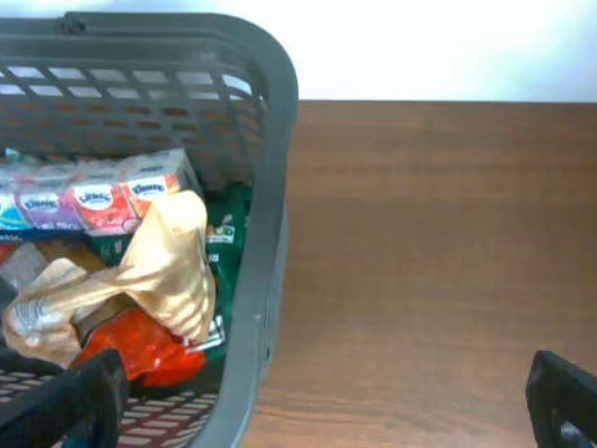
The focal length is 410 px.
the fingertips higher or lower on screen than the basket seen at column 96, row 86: Lower
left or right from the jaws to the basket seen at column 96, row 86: Left
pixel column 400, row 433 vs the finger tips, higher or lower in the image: Lower
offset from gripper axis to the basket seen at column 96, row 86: 20 cm to the left, 4 cm up
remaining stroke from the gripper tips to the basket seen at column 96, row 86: 28 cm
